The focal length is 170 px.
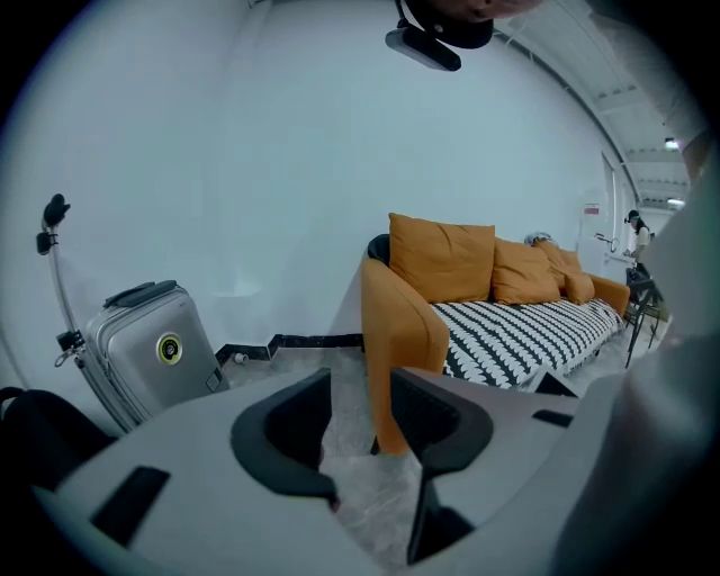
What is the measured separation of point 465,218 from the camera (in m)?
0.697

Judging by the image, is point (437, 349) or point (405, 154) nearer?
point (437, 349)

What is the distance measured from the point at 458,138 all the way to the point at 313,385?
102.4cm

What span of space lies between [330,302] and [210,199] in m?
0.749

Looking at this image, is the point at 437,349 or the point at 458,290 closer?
the point at 437,349

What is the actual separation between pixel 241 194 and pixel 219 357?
0.824 m

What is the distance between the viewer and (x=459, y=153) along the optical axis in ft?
1.992

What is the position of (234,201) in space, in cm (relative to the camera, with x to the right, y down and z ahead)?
(-55.3, -37.1, 60.5)

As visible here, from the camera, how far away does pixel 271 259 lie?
70.8cm

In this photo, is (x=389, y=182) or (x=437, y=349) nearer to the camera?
(x=437, y=349)

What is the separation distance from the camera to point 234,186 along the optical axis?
1.908ft

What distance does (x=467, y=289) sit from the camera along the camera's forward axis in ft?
1.923

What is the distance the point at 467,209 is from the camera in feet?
2.246

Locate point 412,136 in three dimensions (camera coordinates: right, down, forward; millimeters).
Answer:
(226, -650, 581)

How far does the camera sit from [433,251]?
55.8cm

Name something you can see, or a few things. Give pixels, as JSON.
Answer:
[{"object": "sofa", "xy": [399, 316]}]

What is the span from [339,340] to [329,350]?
8.7cm

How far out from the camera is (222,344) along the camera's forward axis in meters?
0.752
